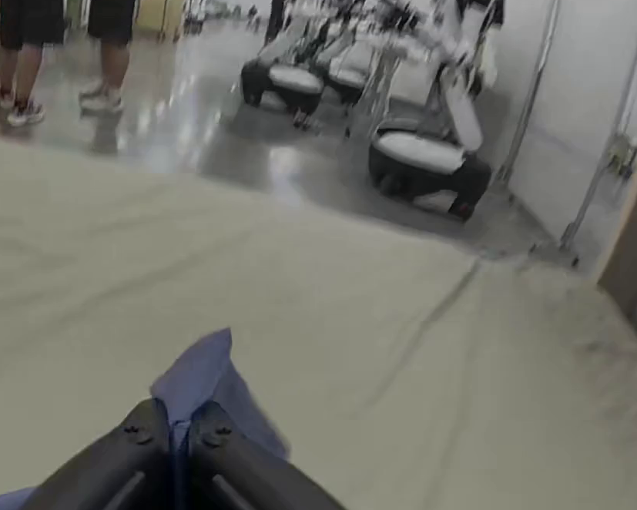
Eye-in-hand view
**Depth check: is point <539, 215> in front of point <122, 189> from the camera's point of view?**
No

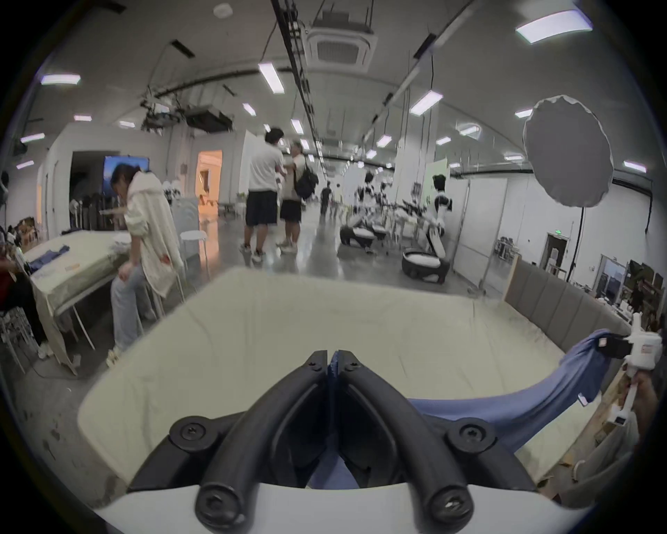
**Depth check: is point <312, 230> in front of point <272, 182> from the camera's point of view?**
No

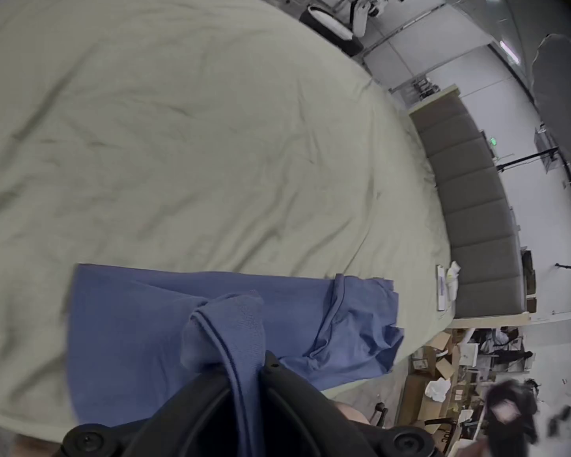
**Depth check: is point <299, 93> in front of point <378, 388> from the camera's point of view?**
Yes

